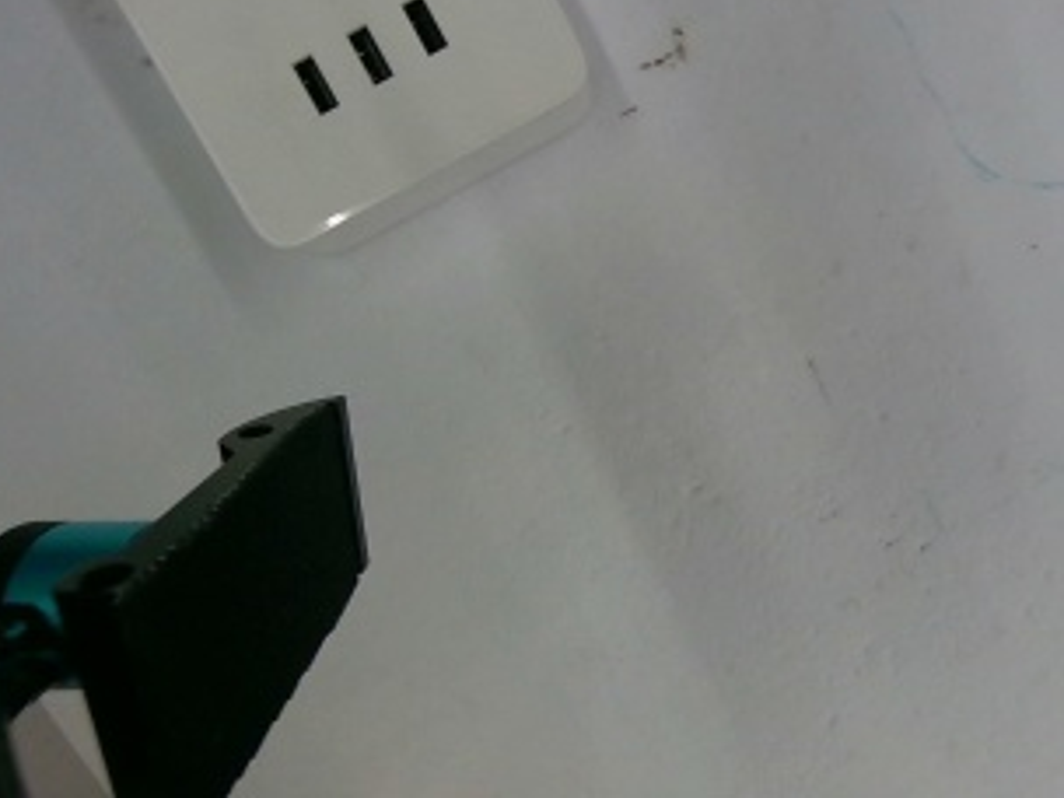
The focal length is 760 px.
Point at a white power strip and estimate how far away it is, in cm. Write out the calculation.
Position in the image: (372, 75)
Edge pixels: (180, 103), (586, 103)
Size in the image = 586 - 180 = 406 px
Actual size: about 9.0 cm
Distance = focal length * actual size / size in the image = 760 * 9.0 / 406 = 16.8 cm
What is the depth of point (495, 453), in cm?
21.1
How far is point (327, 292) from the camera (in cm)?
20.3
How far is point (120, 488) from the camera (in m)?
0.21
